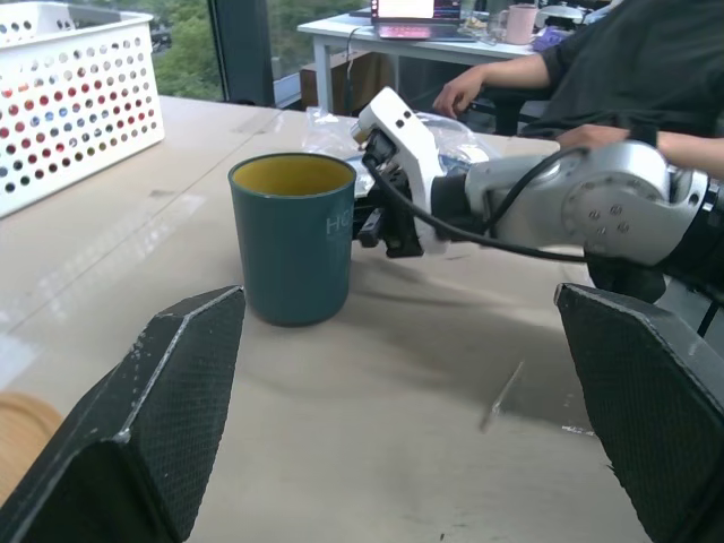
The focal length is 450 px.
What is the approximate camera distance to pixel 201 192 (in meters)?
0.446

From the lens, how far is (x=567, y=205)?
24.9 centimetres

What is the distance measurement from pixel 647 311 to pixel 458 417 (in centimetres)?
18.9

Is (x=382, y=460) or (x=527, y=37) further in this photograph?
(x=527, y=37)

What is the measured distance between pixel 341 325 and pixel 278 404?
7.2 cm

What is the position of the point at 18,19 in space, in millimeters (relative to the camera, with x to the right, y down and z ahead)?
(-371, -276, 480)

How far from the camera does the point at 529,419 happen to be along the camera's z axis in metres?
0.246

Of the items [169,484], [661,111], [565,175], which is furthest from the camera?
[661,111]

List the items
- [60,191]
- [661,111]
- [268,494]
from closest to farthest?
[268,494], [60,191], [661,111]

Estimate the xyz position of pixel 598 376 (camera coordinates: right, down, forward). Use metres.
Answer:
(0.045, 0.019, 0.084)

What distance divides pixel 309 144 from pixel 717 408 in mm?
524

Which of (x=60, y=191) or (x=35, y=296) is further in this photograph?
(x=60, y=191)

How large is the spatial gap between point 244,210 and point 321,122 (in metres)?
0.376

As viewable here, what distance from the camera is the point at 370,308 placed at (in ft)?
1.039

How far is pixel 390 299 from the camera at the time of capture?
325 mm

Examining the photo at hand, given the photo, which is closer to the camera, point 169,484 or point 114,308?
point 169,484

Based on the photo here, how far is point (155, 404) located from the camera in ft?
0.200

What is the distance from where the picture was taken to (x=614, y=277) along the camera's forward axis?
0.892 ft

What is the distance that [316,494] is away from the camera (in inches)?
8.35

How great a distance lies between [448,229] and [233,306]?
19.4 centimetres

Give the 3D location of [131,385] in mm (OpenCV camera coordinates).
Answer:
(-31, 15, 61)

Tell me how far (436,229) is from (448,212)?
0.052 ft

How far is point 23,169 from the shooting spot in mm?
396
